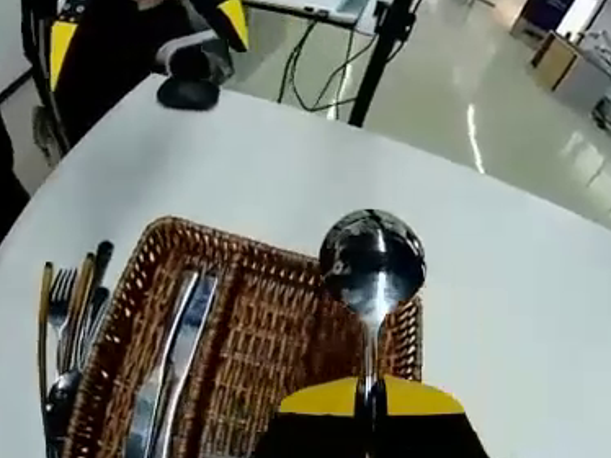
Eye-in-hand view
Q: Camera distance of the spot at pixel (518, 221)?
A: about 48.4 centimeters
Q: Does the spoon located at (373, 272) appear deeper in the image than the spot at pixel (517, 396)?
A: no
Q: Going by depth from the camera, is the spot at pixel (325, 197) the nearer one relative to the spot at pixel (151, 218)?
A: no
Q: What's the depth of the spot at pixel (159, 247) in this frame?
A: about 31.4 centimeters
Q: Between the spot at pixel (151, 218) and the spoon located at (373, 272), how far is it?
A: about 29.9 centimeters
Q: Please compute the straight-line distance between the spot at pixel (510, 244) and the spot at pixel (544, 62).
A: about 499.4 centimeters
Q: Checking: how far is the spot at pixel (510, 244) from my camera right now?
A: about 44.5 centimeters
